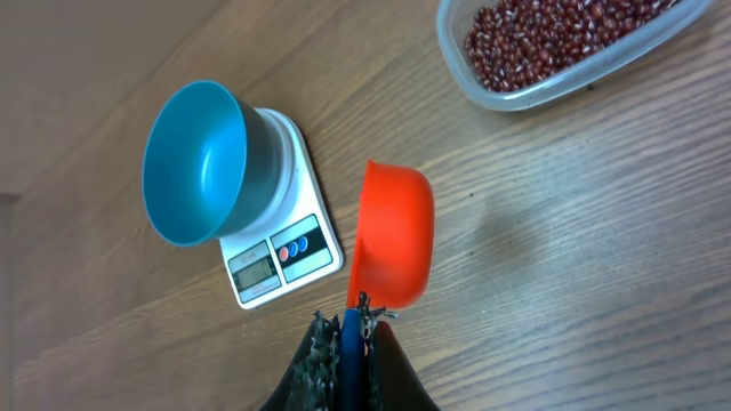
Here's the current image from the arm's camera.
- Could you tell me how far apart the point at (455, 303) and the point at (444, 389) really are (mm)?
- about 75 millimetres
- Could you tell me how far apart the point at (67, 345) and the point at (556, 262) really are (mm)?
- about 807 millimetres
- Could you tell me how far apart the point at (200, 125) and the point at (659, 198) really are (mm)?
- about 437 millimetres
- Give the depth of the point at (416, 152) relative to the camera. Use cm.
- about 35.7 centimetres
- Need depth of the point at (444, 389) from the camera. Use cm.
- about 31.9 centimetres
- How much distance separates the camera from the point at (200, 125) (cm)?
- about 42.4 centimetres
